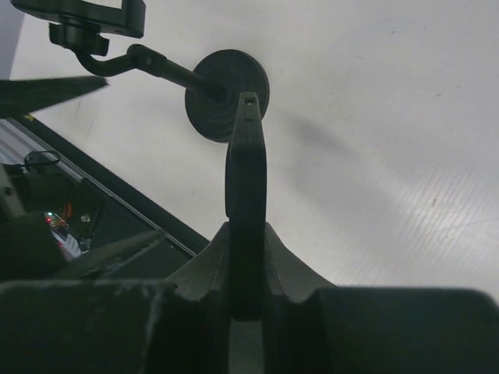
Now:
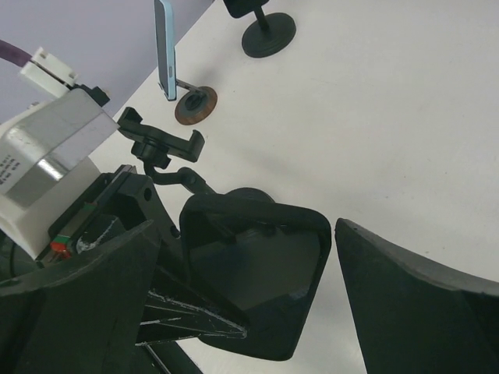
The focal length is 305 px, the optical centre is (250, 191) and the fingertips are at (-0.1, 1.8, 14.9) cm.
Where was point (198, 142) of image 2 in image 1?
[135, 8]
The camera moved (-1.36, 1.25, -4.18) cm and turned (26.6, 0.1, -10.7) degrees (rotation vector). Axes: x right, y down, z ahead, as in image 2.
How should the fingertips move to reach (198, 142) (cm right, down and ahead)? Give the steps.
In image 1: (135, 8)
Lens distortion: small
Corrected for the turn = (135, 8) rotated by (-26.6, -0.1, 10.7) degrees = (170, 152)
Parallax in x = 170 − 198 = -28 px
Pixels from centre = 170 − 250 = -80 px
Depth = (focal length × move right − pixels from centre × move ahead) ÷ parallax = (305 × (-1.36) − (-80) × (-4.18)) ÷ (-28) = (-414.8 − 334.4) ÷ (-28) = -749.2 ÷ (-28) = 26.8 cm
Right of the camera = (x − centre x) × depth ÷ focal length = (198 − 250) × 26.8 ÷ 305 = -4.6 cm
Down from the camera = (y − centre y) × depth ÷ focal length = (142 − 191) × 26.8 ÷ 305 = -4.3 cm
From the fingertips = (right, down, depth) − fingertips = (-4.6, -4.3, 26.8) − (-0.1, 1.8, 14.9) = (-4.5, -6.1, 11.9) cm
Between the fingers? no
